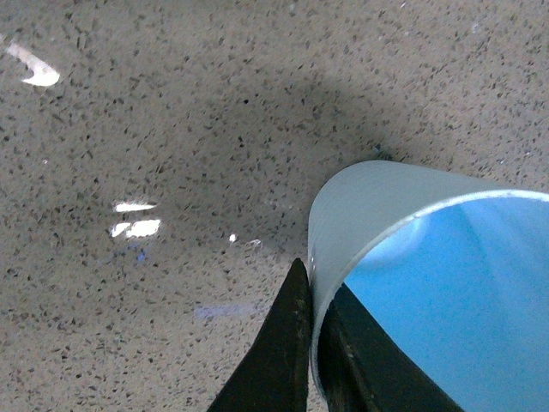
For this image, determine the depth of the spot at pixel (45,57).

12.1 cm

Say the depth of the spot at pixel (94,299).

14.3 cm

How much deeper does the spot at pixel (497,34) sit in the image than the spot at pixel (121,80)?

2.9 cm

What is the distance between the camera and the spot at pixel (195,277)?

15.1 cm

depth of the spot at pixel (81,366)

14.8 cm

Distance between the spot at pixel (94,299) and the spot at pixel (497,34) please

21.4 cm

